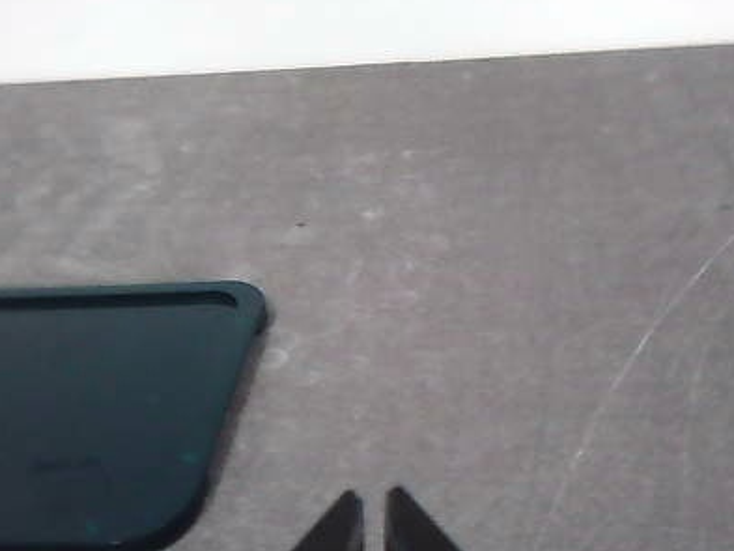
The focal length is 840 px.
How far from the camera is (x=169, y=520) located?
276 mm

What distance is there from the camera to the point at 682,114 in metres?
0.56

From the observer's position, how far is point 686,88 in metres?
0.60

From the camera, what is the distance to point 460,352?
1.160 ft

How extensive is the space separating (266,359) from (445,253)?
0.386 feet

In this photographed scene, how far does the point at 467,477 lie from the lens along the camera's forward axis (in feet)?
0.95

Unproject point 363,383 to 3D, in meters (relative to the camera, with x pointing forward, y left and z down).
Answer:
(0.341, 0.002, 0.044)

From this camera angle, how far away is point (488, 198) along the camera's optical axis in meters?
0.48

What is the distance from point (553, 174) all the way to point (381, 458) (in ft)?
0.84

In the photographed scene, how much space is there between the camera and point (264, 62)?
0.71 metres

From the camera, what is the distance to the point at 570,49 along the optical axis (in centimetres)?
68.7

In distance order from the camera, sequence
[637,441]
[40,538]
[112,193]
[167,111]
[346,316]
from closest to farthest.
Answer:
[40,538], [637,441], [346,316], [112,193], [167,111]

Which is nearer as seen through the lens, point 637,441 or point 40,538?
point 40,538

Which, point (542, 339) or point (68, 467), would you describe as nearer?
point (68, 467)

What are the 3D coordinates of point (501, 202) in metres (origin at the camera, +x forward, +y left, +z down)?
(0.472, -0.075, -0.041)

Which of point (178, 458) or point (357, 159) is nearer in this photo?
point (178, 458)

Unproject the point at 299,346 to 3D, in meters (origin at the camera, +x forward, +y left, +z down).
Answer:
(0.367, 0.029, 0.031)

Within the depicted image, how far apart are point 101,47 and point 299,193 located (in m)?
0.31

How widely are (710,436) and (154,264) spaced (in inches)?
11.13

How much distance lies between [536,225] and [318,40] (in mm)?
324

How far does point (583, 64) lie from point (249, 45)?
0.880ft

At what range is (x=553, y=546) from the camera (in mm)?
260

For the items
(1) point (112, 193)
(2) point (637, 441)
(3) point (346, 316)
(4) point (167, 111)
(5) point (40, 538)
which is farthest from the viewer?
(4) point (167, 111)
